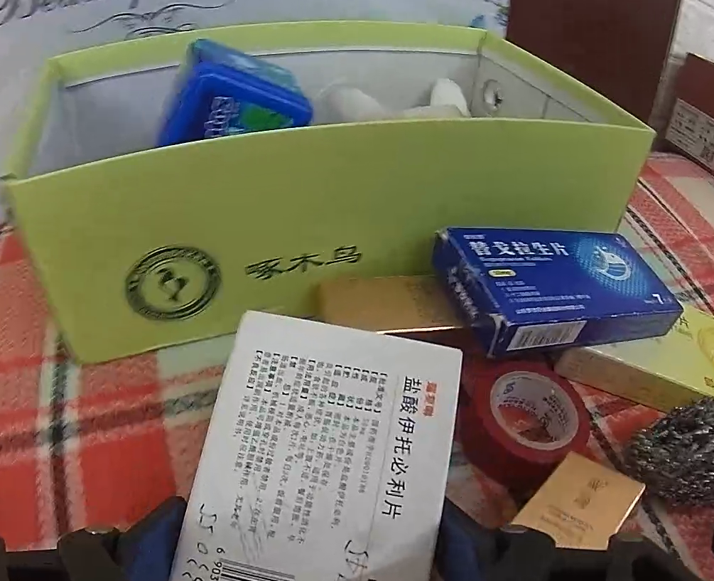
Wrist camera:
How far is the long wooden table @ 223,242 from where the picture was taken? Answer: not in frame
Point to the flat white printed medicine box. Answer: 327,485
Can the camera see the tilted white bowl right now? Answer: no
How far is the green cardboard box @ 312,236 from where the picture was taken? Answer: 19.5 cm
